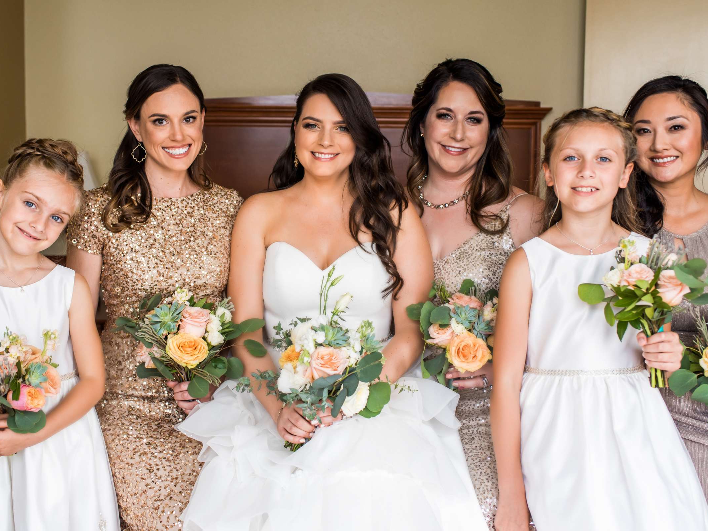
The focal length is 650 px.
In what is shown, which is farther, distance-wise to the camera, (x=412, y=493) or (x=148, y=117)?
(x=148, y=117)

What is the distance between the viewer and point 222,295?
9.69 feet

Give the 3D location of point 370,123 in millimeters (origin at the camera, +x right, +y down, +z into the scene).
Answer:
(70, -603, 2737)

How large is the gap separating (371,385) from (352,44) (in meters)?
3.52

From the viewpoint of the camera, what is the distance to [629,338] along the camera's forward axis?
2195mm

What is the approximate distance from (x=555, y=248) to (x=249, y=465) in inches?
50.7

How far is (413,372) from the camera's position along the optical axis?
8.77 feet

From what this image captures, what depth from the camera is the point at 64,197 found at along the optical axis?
2.35 meters

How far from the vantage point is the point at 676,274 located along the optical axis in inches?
72.7

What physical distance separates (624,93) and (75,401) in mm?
4102

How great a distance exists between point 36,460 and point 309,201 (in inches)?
56.6

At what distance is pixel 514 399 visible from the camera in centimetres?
219

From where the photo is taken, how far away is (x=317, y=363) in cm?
190

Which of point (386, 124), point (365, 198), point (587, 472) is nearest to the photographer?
point (587, 472)

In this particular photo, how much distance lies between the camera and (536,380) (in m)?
2.23

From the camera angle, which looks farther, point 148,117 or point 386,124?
point 386,124

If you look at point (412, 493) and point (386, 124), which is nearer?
point (412, 493)

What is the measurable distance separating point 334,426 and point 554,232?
1073mm

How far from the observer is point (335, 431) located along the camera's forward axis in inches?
82.1

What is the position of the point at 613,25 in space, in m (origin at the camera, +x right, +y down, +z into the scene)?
(1.85, -1.71, 4.59)

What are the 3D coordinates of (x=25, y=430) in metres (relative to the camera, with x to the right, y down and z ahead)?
(-1.02, 0.51, 2.03)

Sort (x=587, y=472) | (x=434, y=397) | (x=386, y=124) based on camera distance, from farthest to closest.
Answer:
(x=386, y=124), (x=434, y=397), (x=587, y=472)

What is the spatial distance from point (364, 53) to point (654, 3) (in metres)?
2.10
